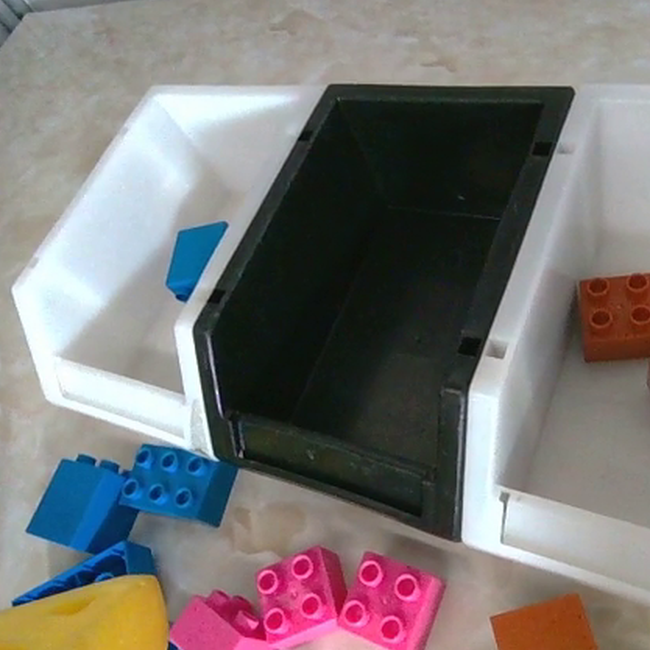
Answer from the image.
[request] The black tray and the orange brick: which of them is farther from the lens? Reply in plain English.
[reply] Between the black tray and the orange brick, the one lying at greater depth is the black tray.
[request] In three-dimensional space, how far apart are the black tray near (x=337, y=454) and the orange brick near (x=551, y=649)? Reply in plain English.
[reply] The straight-line distance between the black tray and the orange brick is 0.105 m.
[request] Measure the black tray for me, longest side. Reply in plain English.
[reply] Lengthwise, the black tray comes in at around 0.183 m.
